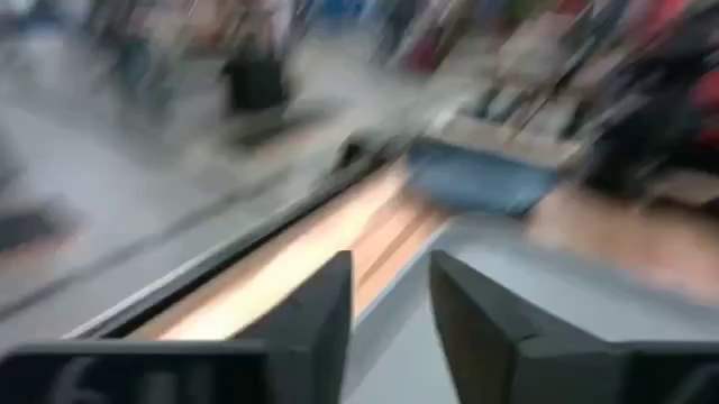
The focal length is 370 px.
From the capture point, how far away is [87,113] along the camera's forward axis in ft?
9.908

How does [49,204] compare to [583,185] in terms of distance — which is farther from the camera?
[49,204]

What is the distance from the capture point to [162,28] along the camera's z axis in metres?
2.856

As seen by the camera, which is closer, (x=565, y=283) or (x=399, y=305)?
(x=399, y=305)

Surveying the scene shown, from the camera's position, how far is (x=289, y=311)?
0.068m

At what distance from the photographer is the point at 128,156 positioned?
2448 millimetres

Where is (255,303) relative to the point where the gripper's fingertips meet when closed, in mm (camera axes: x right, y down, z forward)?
(-123, 86, 276)

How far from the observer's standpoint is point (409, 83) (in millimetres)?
4293

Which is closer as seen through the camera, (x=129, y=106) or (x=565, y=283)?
(x=565, y=283)

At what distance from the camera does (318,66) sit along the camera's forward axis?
15.558ft

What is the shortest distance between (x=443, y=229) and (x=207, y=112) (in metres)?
3.204

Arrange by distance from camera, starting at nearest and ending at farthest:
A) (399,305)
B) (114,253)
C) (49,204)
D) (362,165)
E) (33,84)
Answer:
1. (399,305)
2. (362,165)
3. (114,253)
4. (49,204)
5. (33,84)

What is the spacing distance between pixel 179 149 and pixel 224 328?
255.7 centimetres

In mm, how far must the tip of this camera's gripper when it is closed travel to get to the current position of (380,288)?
310

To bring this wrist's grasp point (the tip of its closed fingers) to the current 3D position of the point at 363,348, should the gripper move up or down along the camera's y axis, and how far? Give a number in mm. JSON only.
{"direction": "down", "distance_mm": 111}

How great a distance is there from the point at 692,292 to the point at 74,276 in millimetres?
1945

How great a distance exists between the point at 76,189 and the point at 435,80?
3.748 meters

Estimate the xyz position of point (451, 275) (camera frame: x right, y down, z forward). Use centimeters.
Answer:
(2.1, 1.7, 8.7)

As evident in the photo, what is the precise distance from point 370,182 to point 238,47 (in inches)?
118.99

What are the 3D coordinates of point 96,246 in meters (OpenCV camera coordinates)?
(-1.239, 0.193, 1.677)

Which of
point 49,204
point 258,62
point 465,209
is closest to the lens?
point 465,209

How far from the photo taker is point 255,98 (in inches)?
127.36

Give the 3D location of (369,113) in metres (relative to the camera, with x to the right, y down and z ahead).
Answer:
(0.065, -0.841, 3.362)

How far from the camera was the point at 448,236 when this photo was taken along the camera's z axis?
473 millimetres

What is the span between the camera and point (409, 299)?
1.279ft

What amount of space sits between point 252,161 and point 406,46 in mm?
3656

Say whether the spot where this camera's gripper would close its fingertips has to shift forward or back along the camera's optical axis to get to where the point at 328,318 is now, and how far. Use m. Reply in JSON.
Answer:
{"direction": "back", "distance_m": 0.044}
